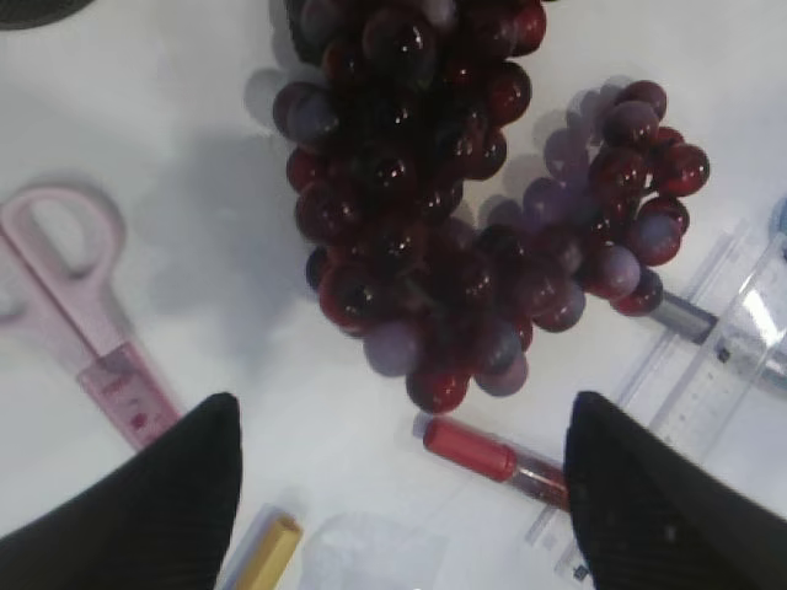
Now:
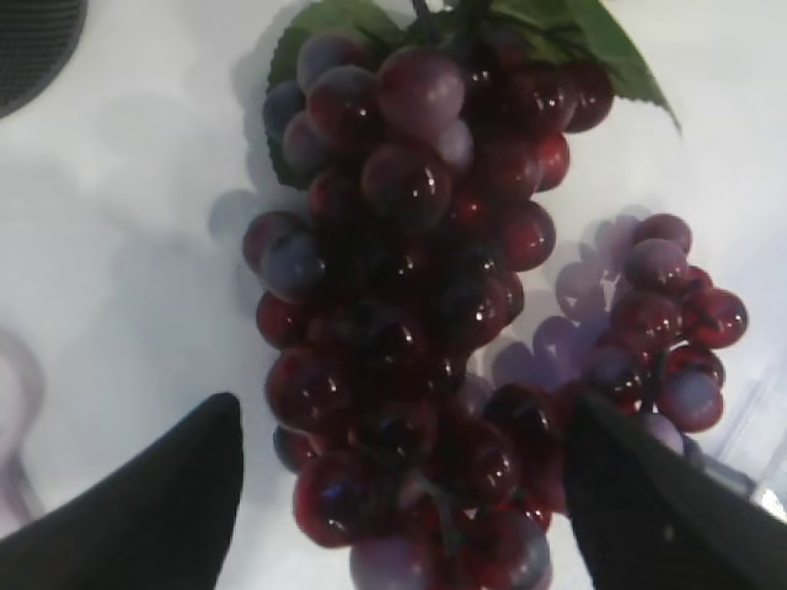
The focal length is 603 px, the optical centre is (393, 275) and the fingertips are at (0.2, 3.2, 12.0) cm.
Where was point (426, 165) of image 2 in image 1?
[413, 24]
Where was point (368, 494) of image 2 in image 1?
[374, 291]
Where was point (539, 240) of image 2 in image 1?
[516, 94]
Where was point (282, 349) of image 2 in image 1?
[305, 185]
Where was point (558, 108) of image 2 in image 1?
out of view
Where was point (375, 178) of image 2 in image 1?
[372, 39]
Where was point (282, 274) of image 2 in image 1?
[304, 126]
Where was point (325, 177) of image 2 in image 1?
[334, 44]
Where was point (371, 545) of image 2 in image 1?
[378, 327]
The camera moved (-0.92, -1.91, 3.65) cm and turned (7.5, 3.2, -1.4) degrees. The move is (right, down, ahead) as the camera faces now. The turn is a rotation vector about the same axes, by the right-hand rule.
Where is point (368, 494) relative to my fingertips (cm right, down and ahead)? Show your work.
Same point in image 1: (374, 291)
Lens distortion: small
Without the rotation = (374, 291) rotated by (-7.5, -3.2, 1.4) degrees = (338, 370)
Parallax in y = 370 - 494 = -124 px
Pixels from centre = 370 - 275 = 95 px
Depth = (focal length * move down - pixels from centre * move ahead) / parallax = (603 * (-1.91) - 95 * 3.65) / (-124) = (-1151.73 - 346.75) / (-124) = -1498.48 / (-124) = 12.1 cm
Right of the camera = (x - centre x) * depth / focal length = (368 - 393) * 12.1 / 603 = -0.5 cm
Down from the camera = (y - centre y) * depth / focal length = (494 - 275) * 12.1 / 603 = 4.4 cm
Offset = (right, down, depth) - fingertips = (-0.5, 4.4, 12.1) - (0.2, 3.2, 12.0) = (-0.7, 1.2, 0.1) cm
Between the fingers? maybe
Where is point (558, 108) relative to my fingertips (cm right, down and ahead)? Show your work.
Same point in image 1: out of view, so can't triangulate
Estimated depth: about 14.3 cm
Right of the camera = (x - centre x) * depth / focal length = (558 - 393) * 14.3 / 603 = 3.9 cm
Down from the camera = (y - centre y) * depth / focal length = (108 - 275) * 14.3 / 603 = -4.0 cm
Offset = (right, down, depth) - fingertips = (3.9, -4.0, 14.3) - (0.2, 3.2, 12.0) = (3.7, -7.2, 2.3) cm
Between the fingers? no
